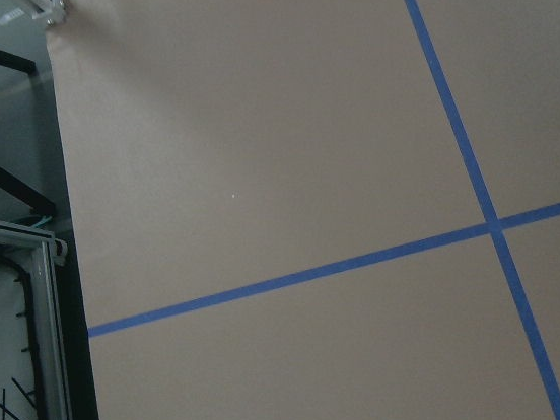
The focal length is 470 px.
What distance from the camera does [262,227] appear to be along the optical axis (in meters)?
0.449

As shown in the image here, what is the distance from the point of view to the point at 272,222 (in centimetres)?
44.8

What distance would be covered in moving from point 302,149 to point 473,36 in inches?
7.44

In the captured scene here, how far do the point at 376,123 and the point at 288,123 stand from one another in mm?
85

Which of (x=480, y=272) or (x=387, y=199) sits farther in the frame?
(x=387, y=199)

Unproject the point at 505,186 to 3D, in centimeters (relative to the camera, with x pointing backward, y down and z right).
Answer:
(-40.8, -2.1, 19.4)

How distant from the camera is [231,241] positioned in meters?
0.453

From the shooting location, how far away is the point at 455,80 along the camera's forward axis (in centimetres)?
43.5

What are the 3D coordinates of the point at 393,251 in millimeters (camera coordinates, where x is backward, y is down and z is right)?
(-419, 36, 100)

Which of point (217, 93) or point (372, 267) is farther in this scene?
point (217, 93)

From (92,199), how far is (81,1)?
0.244m

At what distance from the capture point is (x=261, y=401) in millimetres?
419

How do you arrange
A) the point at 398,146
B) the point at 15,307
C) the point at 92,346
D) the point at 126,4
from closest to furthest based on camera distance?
the point at 398,146, the point at 92,346, the point at 126,4, the point at 15,307

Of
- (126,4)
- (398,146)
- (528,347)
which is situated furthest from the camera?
(126,4)

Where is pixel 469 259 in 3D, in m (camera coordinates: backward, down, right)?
(-0.403, 0.042, 0.161)

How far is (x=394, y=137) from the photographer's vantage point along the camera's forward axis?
43.8 cm

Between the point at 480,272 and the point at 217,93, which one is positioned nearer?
the point at 480,272

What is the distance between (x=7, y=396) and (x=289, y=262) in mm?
944

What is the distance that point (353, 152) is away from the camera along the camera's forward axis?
44.4cm

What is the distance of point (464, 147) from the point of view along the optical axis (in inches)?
16.63

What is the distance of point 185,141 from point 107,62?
0.141 metres

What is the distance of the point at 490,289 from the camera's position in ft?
1.297

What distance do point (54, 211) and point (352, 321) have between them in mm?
1087
